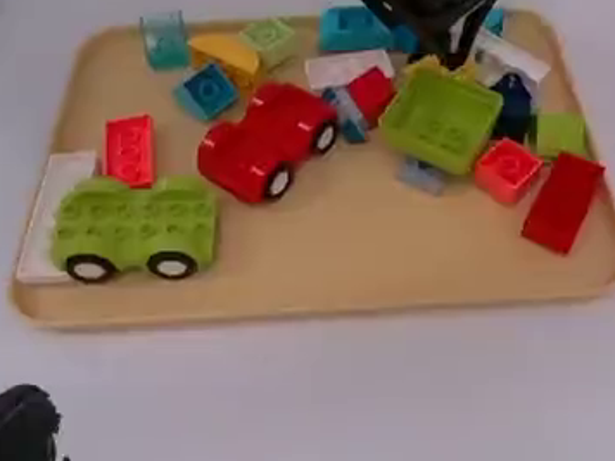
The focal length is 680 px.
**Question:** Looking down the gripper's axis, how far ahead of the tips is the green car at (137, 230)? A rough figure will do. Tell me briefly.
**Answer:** Around 284 mm to go.

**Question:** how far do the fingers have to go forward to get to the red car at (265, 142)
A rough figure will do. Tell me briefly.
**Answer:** 342 mm.

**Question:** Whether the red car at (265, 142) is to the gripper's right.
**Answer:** No

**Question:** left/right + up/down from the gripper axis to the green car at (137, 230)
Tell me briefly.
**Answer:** Move 148 mm left and 139 mm down.

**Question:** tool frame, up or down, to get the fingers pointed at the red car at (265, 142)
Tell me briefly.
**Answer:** Move the gripper down.

